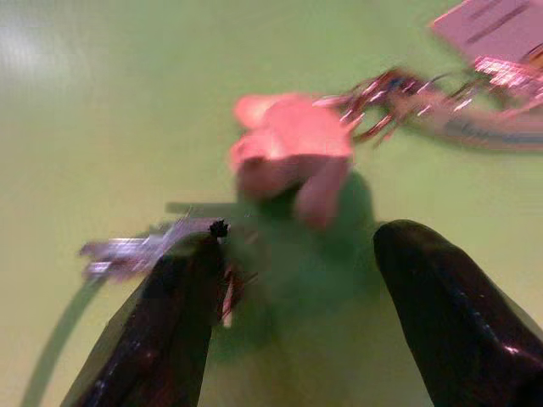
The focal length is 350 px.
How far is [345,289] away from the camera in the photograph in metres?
0.107

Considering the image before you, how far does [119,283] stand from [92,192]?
0.038m

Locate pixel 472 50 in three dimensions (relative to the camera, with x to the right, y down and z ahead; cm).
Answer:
(7.9, -6.3, 13.7)

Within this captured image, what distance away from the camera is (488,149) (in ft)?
0.388

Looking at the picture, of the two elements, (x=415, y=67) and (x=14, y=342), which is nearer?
(x=14, y=342)

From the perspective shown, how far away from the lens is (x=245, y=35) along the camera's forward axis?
0.150m

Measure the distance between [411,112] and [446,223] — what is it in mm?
41

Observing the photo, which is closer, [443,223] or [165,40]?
[443,223]

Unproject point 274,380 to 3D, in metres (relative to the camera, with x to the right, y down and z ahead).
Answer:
(-0.001, 0.050, 0.099)

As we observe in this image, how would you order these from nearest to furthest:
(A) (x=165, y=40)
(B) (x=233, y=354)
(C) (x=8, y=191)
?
(B) (x=233, y=354) < (C) (x=8, y=191) < (A) (x=165, y=40)

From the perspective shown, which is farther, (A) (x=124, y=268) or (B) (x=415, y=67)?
(B) (x=415, y=67)

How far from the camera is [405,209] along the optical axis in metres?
0.114

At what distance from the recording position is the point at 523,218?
110 millimetres

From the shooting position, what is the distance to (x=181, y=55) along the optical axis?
14.8 centimetres

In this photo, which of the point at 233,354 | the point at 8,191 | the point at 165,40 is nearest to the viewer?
the point at 233,354

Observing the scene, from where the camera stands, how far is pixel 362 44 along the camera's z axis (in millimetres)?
143

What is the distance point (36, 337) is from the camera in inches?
4.24

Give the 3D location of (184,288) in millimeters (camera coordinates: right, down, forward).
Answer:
(-19, 17, 71)

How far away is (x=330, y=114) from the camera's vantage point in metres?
0.108

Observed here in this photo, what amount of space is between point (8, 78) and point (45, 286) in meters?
0.101

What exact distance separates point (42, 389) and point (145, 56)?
131 millimetres

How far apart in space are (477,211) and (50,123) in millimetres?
166

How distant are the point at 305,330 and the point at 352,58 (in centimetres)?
10.7
